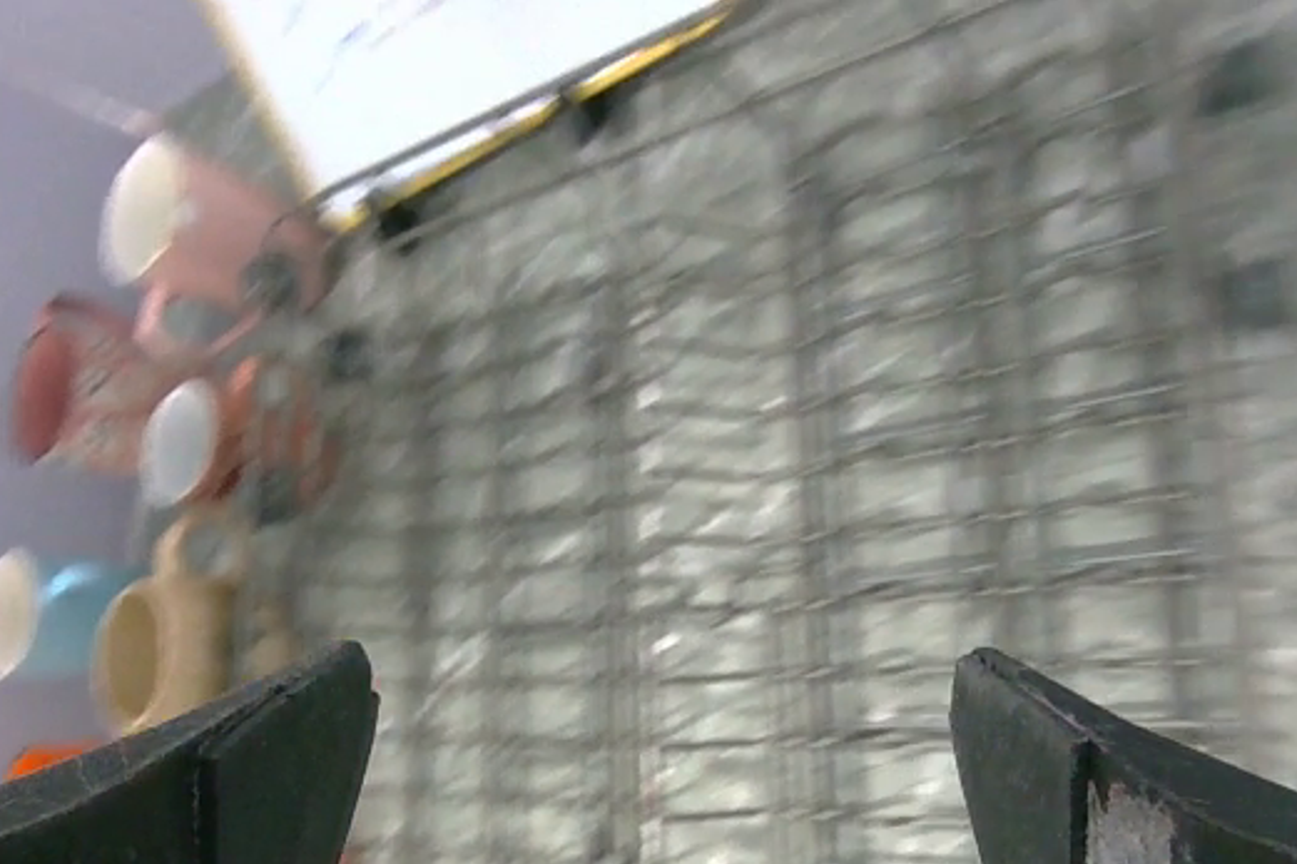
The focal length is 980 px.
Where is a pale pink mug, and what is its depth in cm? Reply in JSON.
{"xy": [185, 230], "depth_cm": 54.8}
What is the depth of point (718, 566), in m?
0.449
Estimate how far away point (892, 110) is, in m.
0.423
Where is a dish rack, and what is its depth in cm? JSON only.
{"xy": [820, 369], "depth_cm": 42.9}
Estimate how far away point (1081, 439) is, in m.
0.365
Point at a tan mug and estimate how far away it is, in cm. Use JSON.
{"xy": [173, 643], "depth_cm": 54.1}
